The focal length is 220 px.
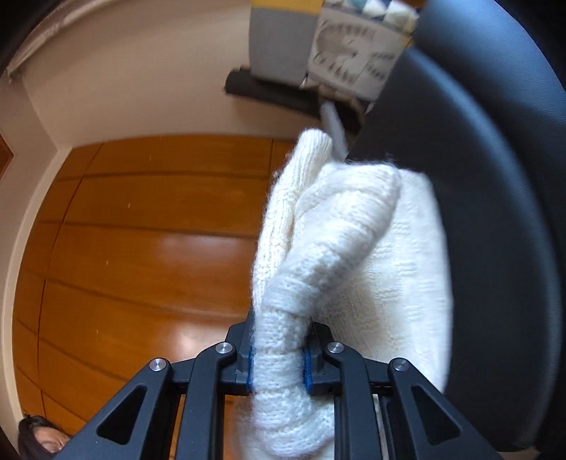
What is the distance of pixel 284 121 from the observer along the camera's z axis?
1233mm

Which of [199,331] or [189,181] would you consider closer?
[199,331]

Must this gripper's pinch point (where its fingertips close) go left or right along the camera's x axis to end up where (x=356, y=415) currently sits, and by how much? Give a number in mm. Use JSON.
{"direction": "right", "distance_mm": 22}

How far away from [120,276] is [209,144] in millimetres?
964

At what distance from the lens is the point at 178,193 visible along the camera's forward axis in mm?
1112

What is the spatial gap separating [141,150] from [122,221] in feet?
1.804

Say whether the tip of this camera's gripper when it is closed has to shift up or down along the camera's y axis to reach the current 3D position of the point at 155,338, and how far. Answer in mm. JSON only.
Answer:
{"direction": "down", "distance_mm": 393}

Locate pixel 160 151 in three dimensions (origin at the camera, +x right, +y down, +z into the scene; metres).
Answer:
(-0.775, -0.629, 1.198)

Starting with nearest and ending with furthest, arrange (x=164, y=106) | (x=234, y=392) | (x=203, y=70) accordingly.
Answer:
(x=234, y=392)
(x=203, y=70)
(x=164, y=106)

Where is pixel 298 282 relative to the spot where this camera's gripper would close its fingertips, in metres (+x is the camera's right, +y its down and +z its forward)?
(0.006, -0.024, -0.055)

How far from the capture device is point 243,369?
0.071 meters

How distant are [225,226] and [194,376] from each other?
41.88 inches

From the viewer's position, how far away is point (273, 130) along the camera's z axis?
51.34 inches

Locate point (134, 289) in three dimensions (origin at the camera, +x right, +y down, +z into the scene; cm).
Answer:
(-70.9, 21.2, 90.2)

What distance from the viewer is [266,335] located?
7.6cm

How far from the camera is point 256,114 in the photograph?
1.177m

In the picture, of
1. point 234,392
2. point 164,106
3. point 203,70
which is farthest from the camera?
point 164,106

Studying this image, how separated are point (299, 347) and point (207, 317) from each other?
37.38 inches

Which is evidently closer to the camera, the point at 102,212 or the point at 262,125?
the point at 102,212

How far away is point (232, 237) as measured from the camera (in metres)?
1.073

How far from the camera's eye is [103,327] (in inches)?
31.66

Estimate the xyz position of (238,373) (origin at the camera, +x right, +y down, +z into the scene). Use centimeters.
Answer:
(-1.4, 4.7, 7.0)

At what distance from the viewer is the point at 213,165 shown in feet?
3.966

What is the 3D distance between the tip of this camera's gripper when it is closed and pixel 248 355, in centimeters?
5.5

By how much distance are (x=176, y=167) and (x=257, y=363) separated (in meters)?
1.357

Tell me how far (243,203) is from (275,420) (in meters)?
1.139

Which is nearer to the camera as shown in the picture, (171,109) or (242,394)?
(242,394)
